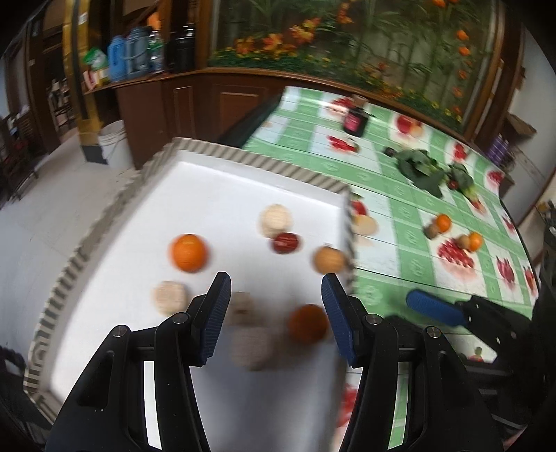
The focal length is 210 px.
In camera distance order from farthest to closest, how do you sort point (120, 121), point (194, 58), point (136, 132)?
point (120, 121), point (136, 132), point (194, 58)

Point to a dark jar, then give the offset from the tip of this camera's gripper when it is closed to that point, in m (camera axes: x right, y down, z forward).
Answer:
[354, 122], offset (0.172, -0.263, 0.272)

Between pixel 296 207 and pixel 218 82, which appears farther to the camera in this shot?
pixel 218 82

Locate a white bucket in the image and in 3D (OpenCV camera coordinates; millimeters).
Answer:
(115, 143), at (-1210, -637, 1186)

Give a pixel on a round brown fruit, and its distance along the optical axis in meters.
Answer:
[328,259], 0.181 meters

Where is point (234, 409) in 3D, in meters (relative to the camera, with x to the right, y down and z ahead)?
(-0.029, 0.128, 0.109)

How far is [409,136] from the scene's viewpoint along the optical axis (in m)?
0.463

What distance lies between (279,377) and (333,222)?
0.563 feet

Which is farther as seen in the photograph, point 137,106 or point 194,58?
point 137,106

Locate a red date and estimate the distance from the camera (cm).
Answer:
[286, 242], 19.3 cm

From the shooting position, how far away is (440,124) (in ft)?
3.086

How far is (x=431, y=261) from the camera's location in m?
0.224

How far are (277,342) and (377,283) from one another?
0.393 ft

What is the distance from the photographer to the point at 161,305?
0.132 metres

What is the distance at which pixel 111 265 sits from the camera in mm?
151

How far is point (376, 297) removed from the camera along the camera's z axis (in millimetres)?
188

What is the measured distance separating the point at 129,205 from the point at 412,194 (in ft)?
1.338

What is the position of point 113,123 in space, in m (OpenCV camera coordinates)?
(-1.335, -0.855, 1.229)

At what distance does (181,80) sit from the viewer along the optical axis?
0.949 meters

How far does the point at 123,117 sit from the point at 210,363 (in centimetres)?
160.6

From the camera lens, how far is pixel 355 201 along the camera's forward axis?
27.6 cm

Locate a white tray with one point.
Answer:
[243,181]
